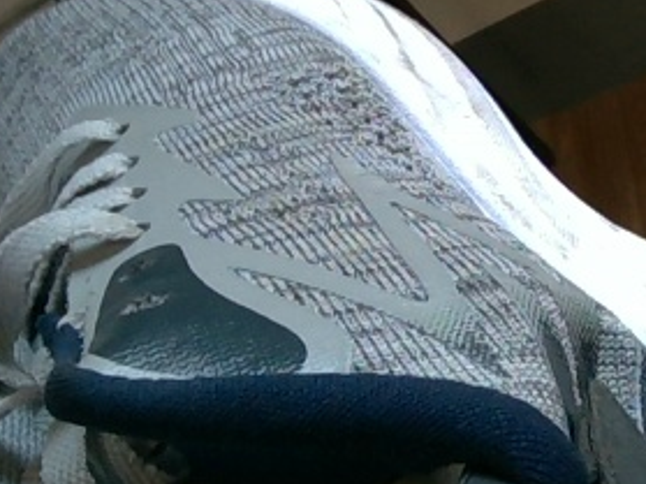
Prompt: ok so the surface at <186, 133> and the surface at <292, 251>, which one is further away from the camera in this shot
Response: the surface at <186, 133>

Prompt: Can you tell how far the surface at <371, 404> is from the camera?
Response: 79 millimetres

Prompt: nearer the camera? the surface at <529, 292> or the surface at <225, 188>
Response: the surface at <529, 292>

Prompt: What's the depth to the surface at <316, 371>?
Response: 90 millimetres

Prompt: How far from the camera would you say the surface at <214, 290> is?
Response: 104 millimetres

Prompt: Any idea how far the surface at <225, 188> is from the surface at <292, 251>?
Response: 20 millimetres

